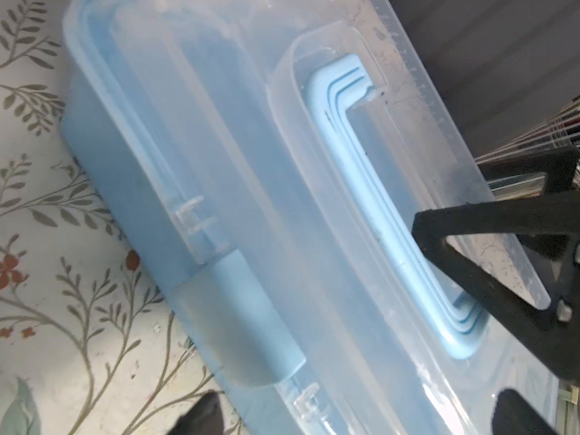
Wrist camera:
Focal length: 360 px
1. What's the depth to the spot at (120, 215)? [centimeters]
19.5
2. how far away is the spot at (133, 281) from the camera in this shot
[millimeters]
199
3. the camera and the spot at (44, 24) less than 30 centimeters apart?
yes
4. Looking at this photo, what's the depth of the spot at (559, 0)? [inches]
15.3
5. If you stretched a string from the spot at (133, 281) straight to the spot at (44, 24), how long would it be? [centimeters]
13.9
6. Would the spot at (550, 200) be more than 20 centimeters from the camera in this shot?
no
